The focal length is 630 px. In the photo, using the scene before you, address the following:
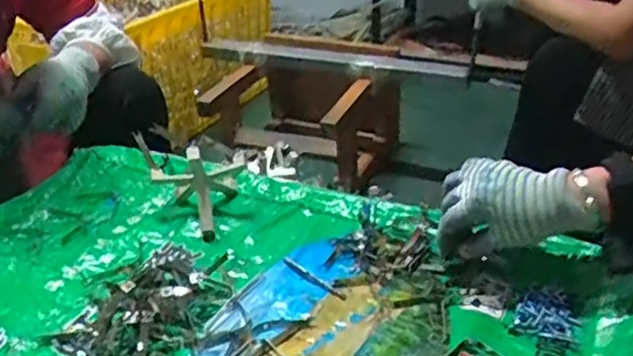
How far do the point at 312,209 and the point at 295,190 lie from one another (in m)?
0.04

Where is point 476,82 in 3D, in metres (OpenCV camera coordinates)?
(0.615, -0.365, 2.414)

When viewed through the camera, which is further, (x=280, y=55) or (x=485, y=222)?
(x=280, y=55)

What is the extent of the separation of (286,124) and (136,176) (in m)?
1.07

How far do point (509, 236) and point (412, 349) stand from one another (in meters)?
0.14

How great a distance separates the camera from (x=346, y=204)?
0.72 m

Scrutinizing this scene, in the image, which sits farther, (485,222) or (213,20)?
(213,20)

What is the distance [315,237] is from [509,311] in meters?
0.22

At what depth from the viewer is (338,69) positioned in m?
1.61

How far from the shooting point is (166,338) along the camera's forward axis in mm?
553

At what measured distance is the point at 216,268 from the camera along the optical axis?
637 millimetres

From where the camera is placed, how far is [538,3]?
1383mm

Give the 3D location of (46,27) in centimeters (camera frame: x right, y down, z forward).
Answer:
(-41.7, -23.3, 97.2)

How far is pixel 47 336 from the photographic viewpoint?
0.57 metres

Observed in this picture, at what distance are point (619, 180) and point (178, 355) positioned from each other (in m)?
0.43

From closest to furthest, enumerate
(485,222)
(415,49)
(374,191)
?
(485,222) < (374,191) < (415,49)

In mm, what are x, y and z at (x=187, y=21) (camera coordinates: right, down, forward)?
(-340, -414, 1664)

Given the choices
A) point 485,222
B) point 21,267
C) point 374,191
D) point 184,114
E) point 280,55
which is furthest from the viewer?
point 184,114

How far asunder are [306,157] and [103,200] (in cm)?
76.0

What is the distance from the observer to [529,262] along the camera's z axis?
627mm

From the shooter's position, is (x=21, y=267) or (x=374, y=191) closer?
(x=21, y=267)

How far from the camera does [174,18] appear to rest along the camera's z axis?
1.61 meters

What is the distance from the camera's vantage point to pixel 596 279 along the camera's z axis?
1.945 ft
